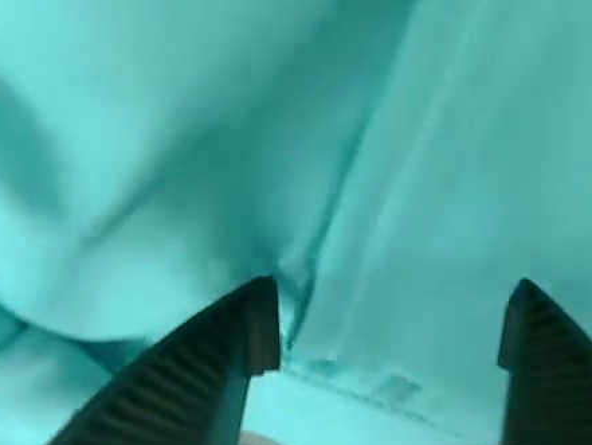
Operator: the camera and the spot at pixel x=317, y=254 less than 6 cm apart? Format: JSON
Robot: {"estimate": false}
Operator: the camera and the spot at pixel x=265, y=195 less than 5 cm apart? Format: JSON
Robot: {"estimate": false}
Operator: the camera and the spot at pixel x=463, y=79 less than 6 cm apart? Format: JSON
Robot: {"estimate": false}
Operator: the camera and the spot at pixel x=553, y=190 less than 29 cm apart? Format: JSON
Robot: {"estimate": true}
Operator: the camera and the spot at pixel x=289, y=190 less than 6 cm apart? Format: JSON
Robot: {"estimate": false}
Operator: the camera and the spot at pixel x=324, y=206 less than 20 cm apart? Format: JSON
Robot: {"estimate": true}
